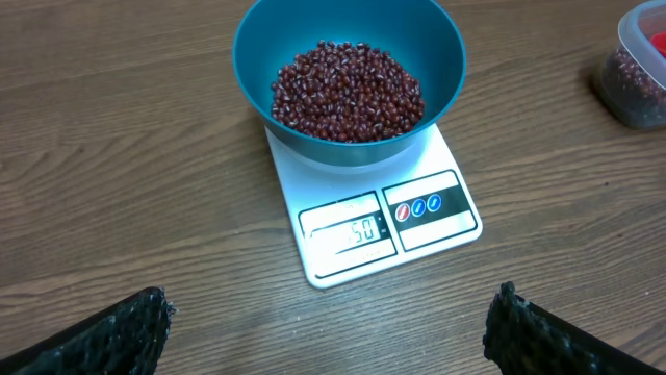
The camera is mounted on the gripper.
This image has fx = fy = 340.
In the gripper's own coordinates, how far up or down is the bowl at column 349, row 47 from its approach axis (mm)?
Up by 52 mm

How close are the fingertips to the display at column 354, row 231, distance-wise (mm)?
Approx. 179 mm

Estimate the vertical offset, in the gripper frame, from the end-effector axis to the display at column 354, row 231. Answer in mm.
Down by 79 mm

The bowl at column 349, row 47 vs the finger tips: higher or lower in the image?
Higher

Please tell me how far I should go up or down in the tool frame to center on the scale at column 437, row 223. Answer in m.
Down by 0.077 m

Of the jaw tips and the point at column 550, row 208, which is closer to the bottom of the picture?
The jaw tips

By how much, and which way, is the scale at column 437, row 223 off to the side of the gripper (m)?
Right by 0.086 m

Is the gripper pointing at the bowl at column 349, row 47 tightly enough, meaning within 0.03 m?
No

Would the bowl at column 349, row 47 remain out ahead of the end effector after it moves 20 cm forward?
Yes

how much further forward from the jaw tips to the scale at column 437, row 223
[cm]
Approx. 16.8 cm

